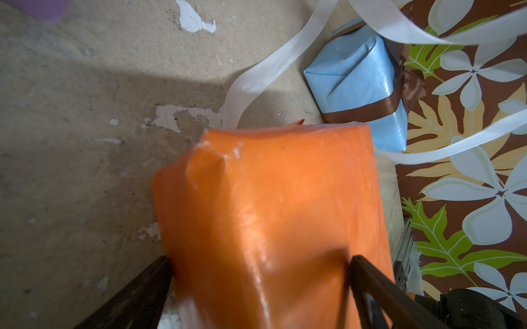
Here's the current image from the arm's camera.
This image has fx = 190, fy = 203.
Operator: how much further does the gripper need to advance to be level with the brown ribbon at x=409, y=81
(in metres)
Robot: 0.192m
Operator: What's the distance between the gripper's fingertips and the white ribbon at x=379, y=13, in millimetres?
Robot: 223mm
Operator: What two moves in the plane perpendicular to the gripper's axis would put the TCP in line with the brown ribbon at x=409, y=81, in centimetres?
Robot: Right: 18.7cm / up: 6.8cm
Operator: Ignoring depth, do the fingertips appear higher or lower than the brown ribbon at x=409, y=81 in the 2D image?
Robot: Lower
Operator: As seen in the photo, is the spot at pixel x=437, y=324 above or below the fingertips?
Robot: Below
